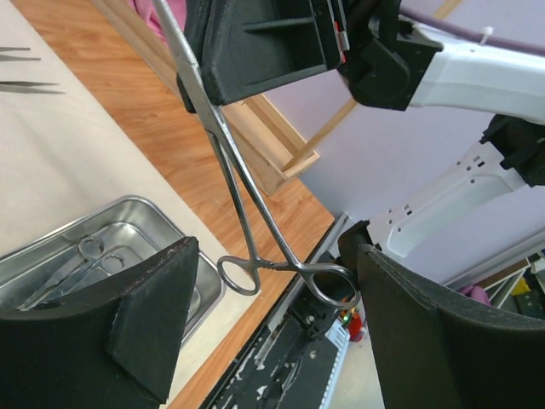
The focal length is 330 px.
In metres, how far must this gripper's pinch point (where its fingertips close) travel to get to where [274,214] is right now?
0.486

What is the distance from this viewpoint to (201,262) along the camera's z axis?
400 millimetres

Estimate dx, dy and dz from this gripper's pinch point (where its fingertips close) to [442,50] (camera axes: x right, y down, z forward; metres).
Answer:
(0.130, -0.142, 0.109)

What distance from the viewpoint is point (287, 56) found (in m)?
0.155

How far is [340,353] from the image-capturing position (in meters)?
0.514

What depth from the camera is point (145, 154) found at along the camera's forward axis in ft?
1.642

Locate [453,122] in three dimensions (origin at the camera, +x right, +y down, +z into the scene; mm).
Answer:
(370, -179, 694)

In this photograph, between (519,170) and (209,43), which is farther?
(519,170)

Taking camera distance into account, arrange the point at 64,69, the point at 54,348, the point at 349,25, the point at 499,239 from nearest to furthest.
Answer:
the point at 54,348
the point at 349,25
the point at 64,69
the point at 499,239

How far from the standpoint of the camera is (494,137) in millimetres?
399

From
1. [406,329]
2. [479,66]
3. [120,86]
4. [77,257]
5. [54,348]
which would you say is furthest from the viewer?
[120,86]

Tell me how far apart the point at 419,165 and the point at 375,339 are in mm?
710

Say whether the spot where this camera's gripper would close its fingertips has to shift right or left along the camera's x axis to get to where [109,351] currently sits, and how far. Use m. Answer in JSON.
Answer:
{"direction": "left", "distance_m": 0.037}

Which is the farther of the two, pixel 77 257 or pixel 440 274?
pixel 440 274

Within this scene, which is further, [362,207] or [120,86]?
[362,207]

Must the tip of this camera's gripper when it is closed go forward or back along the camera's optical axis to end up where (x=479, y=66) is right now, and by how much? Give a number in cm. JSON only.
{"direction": "forward", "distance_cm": 12.8}

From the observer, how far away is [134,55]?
2.129 ft

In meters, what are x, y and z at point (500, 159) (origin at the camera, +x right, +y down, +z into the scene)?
(0.260, -0.056, 0.384)

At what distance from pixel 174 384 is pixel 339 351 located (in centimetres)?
27.8

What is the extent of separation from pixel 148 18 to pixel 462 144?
71.4 centimetres

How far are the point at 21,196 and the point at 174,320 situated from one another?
0.322 metres

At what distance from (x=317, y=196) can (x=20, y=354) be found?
0.835 m

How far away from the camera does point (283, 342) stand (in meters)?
0.456

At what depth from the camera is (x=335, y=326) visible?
548 millimetres

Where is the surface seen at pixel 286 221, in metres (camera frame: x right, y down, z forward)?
(0.017, 0.026, 0.646)

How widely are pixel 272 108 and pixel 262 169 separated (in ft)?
0.845

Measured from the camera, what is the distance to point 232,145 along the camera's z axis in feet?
0.376
